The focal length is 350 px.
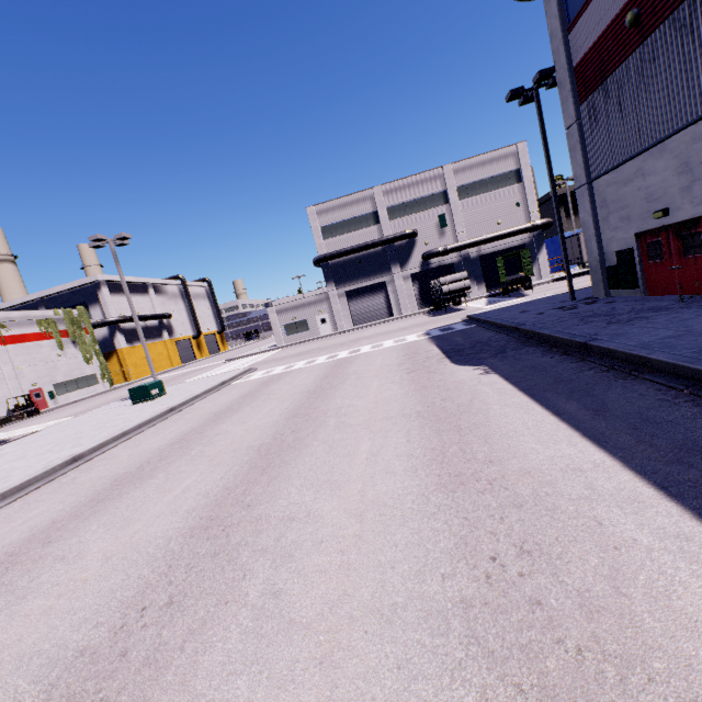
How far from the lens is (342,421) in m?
8.52

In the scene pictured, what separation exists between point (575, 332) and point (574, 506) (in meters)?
8.10

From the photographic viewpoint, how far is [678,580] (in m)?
2.67

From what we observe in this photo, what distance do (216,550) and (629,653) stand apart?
4298mm

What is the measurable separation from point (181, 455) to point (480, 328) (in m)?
14.3

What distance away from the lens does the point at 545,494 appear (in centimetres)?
403

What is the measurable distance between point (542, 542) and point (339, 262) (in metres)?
40.7

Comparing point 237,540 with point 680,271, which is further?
point 680,271

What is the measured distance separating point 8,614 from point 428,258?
132ft

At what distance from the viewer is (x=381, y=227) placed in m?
40.8

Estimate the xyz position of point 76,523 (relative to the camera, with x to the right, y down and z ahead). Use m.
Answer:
(-5.15, 3.24, 6.57)

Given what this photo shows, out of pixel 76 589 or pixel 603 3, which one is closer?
pixel 76 589

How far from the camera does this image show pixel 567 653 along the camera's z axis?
7.79 feet

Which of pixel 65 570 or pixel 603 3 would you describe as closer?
pixel 65 570

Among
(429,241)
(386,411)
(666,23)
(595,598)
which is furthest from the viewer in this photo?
(429,241)

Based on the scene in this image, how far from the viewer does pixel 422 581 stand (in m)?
3.26

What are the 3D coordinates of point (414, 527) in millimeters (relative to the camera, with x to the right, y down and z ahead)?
(727, 2030, 4047)

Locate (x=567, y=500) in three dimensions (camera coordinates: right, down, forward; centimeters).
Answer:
(236, 163, 383)

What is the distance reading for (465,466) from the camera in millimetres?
5055

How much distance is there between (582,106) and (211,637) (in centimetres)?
1966

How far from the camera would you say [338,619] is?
3.09m

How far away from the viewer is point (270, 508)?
5.30 m

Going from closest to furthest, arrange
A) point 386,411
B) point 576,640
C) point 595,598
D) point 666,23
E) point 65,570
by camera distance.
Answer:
point 576,640, point 595,598, point 65,570, point 386,411, point 666,23
